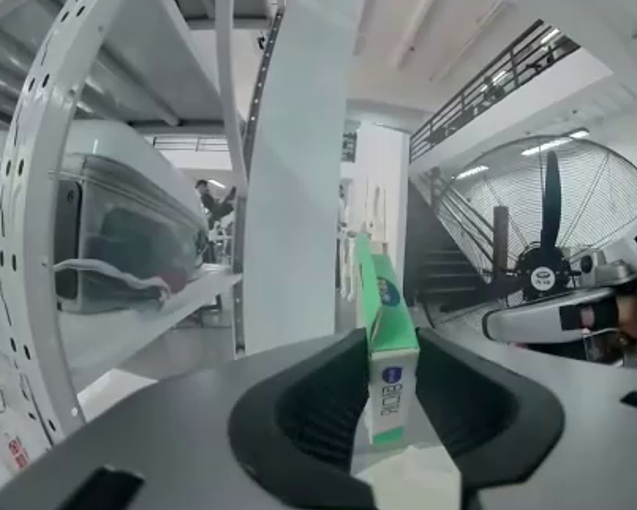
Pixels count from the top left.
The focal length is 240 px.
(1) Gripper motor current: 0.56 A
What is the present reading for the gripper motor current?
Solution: The gripper motor current is 0.56 A.
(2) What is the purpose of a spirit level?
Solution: A spirit level is used to check whether a surface is perfectly horizontal or vertical.
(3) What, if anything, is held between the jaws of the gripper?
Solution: The gripper is holding a narrow green and white box.
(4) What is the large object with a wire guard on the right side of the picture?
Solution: A large fan.
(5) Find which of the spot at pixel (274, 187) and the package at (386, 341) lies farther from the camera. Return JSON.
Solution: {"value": "spot at pixel (274, 187)"}
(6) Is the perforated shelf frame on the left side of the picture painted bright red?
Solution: No, it is white.
